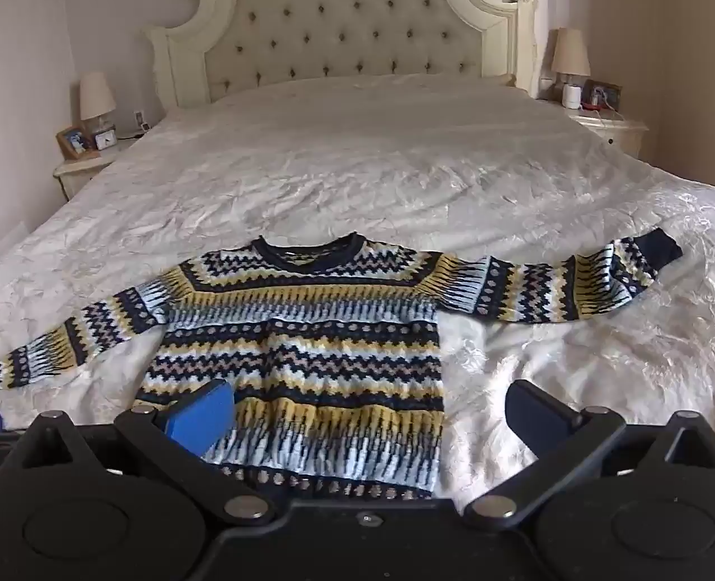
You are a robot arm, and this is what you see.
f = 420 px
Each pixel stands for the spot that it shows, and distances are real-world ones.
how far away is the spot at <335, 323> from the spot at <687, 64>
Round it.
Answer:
about 233 cm
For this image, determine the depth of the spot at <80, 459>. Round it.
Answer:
about 6 cm
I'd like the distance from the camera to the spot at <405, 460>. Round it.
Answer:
about 38 cm
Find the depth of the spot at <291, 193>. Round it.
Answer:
about 91 cm
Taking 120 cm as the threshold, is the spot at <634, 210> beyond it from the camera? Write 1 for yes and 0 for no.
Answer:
0
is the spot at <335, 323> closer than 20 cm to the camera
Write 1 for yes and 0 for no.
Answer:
0
